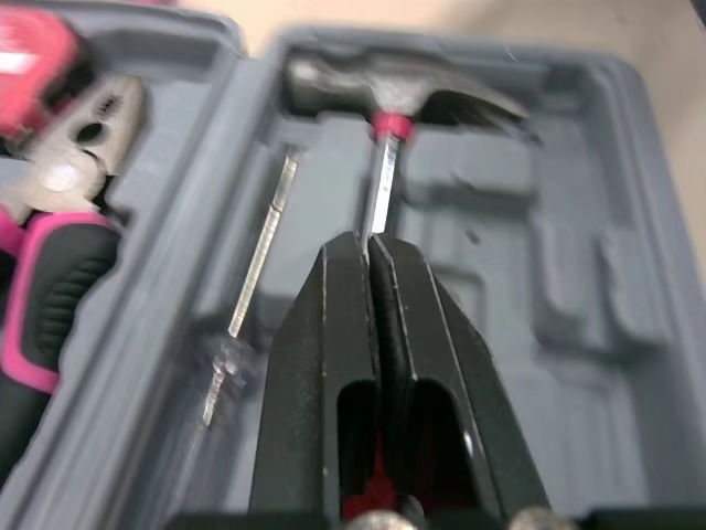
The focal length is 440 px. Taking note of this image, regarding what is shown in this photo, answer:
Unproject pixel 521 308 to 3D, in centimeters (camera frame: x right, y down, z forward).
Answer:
(4.3, 1.1, 10.9)

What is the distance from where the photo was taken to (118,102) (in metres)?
0.130

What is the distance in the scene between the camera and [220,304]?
9.9 cm

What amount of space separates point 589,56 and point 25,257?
167mm

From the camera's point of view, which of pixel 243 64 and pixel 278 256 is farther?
pixel 243 64

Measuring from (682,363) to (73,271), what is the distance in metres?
0.137

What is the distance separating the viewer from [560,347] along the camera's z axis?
0.334 feet

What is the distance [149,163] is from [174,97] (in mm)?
27

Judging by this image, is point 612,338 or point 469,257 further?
point 469,257

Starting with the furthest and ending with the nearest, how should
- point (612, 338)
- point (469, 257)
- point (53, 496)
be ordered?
1. point (469, 257)
2. point (612, 338)
3. point (53, 496)

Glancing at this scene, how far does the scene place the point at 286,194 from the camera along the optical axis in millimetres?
120

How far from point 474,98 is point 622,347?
82mm

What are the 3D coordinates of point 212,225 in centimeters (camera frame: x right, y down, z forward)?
(-3.5, -1.0, 10.7)

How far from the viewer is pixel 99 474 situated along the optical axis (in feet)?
0.259

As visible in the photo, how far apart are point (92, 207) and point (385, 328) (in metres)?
0.087

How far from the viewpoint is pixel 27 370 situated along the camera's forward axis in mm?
89

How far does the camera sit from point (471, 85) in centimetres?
13.2

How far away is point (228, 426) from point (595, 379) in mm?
85

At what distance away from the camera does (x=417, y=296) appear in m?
0.072

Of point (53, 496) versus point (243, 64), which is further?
point (243, 64)

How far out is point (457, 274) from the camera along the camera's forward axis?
11.7 centimetres

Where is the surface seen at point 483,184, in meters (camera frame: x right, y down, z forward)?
(0.035, -0.021, 0.115)

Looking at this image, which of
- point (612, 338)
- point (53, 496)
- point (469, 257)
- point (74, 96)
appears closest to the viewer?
point (53, 496)
